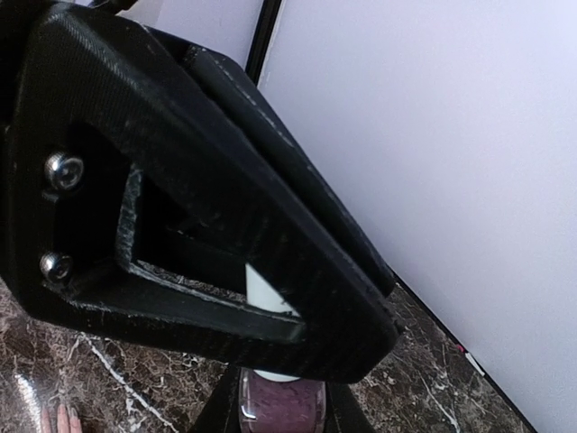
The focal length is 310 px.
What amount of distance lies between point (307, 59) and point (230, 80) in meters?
0.629

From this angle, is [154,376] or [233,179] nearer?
[233,179]

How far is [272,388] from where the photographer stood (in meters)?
0.070

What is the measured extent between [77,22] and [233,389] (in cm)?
8.6

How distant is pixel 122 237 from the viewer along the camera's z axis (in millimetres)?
62

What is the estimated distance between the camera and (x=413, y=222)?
0.547m

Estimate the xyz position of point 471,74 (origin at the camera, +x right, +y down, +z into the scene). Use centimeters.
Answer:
(30.1, -22.3, 38.4)

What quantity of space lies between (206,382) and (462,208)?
0.480 metres

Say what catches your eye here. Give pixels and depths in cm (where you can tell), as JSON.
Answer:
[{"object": "white cap", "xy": [267, 294]}, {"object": "small bottle", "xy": [279, 401], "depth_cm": 6.7}]

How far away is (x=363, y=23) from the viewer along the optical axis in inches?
19.16

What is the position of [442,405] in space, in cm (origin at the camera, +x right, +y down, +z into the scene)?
(27.2, 31.5, 40.3)

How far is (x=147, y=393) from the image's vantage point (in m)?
0.318

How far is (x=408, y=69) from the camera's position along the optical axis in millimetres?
459

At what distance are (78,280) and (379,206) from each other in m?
0.591

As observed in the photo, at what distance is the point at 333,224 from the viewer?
0.205 feet

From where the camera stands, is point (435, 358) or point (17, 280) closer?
point (17, 280)

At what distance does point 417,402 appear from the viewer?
0.400 metres

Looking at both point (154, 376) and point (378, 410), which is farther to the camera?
point (378, 410)
